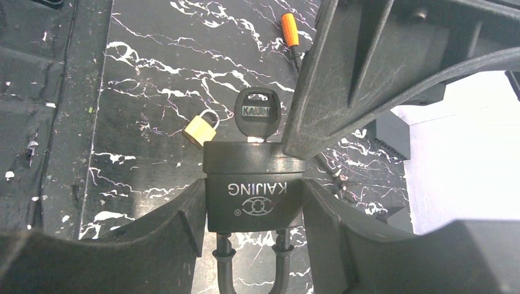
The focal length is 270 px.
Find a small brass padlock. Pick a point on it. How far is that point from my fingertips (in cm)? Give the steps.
Where the fingertips would meet: at (257, 183), depth ≈ 14.9 cm
Small brass padlock: at (199, 131), depth ≈ 35.1 cm
Forward = object depth − fingertip depth = 35.1 − 14.9 = 20.2 cm
Right of the fingertips ≈ -7.8 cm
Down from the fingertips ≈ -4.2 cm
Distance = √(forward² + right² + down²) = √(20.2² + (-7.8)² + (-4.2)²) = 22.1 cm
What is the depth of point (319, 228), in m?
0.107
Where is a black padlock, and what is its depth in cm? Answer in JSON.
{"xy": [255, 176], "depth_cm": 13.5}
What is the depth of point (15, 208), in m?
0.243
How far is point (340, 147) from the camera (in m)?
0.550
